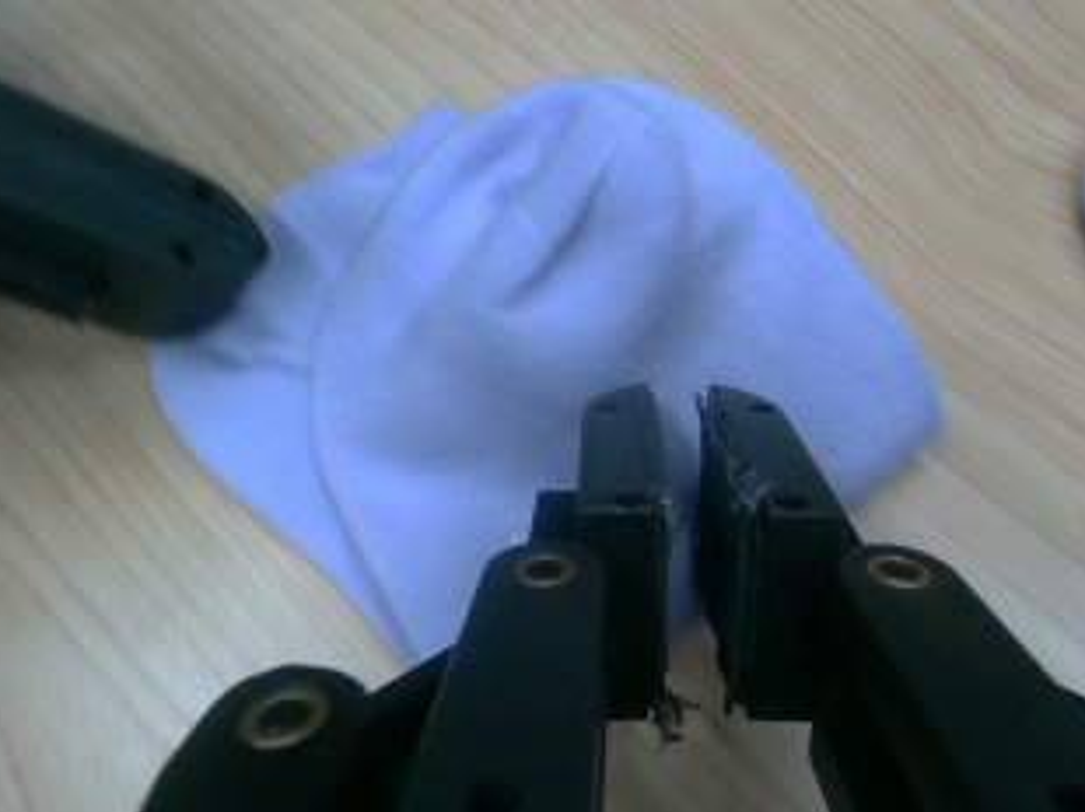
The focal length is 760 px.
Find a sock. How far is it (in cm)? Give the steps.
Pixel: (568, 250)
Edge pixels: (206, 465), (830, 236)
Span in the image = √((830 − 206)² + (465 − 236)²) = 665 px
Actual span ≈ 9.8 cm
Depth = focal length × actual span ÷ span in the image = 760 × 9.8 ÷ 665 = 11.2 cm
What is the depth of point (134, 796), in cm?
9.9
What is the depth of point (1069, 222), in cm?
13.7
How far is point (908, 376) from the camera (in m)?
0.10
